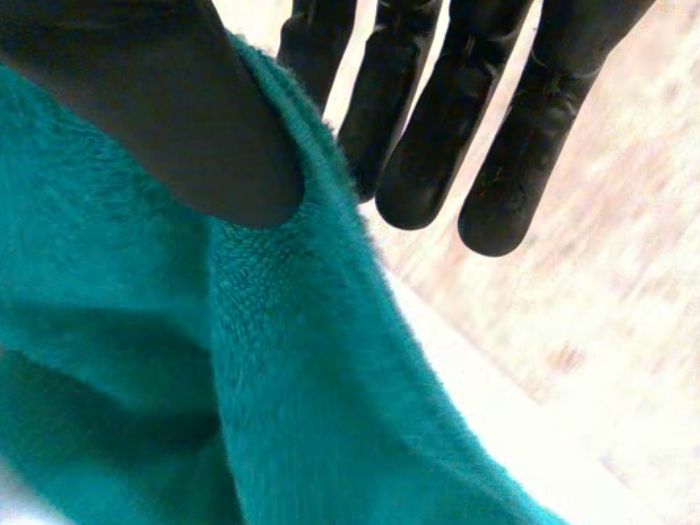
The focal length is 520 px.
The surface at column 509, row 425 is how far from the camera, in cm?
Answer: 55.6 centimeters
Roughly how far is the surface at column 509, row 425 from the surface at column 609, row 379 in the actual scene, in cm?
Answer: 12.1 centimeters
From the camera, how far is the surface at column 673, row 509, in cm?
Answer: 54.9 centimeters
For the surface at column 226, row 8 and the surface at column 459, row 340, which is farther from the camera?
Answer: the surface at column 226, row 8
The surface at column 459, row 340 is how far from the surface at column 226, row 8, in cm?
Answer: 62.2 centimeters
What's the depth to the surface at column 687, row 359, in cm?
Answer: 53.1 centimeters
